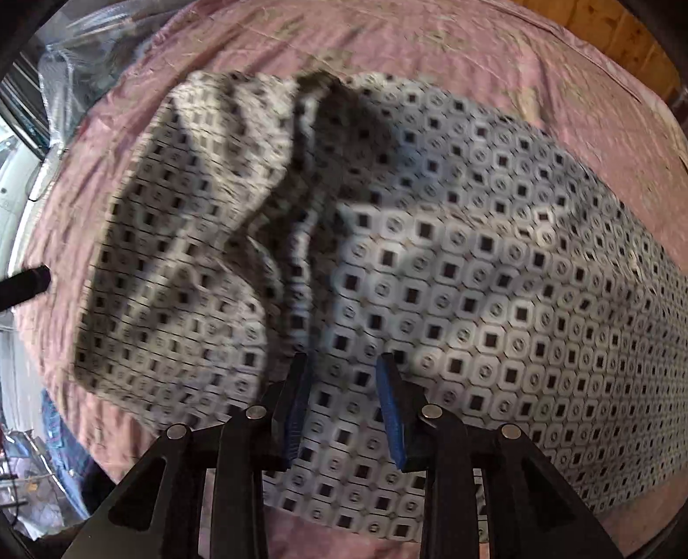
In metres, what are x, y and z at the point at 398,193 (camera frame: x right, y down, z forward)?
(0.030, -0.048, 0.141)

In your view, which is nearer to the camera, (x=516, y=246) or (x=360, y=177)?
(x=516, y=246)

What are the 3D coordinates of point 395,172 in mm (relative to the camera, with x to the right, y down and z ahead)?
(30, -62, 146)

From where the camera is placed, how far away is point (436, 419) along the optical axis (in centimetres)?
7.1

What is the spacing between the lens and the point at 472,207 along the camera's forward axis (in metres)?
0.135

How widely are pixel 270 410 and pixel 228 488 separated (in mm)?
34

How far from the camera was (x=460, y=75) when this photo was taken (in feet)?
0.551

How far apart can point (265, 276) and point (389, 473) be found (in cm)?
11.6

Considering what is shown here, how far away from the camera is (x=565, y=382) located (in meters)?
0.101

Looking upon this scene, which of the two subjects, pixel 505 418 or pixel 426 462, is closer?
pixel 426 462

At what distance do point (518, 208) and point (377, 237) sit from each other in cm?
8.8

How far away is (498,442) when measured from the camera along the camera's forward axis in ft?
0.195

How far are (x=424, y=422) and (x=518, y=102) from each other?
24.5 cm

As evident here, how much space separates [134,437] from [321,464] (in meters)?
0.151

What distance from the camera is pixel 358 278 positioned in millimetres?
134

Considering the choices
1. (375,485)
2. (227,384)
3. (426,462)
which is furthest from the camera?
(227,384)

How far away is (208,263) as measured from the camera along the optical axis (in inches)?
5.35

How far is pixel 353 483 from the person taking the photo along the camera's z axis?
106mm

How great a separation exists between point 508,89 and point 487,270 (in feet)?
0.601

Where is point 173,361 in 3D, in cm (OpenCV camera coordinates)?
(-10.2, 4.8, 13.3)

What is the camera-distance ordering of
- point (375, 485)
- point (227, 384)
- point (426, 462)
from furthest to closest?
1. point (227, 384)
2. point (375, 485)
3. point (426, 462)

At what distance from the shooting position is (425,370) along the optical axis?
0.393ft
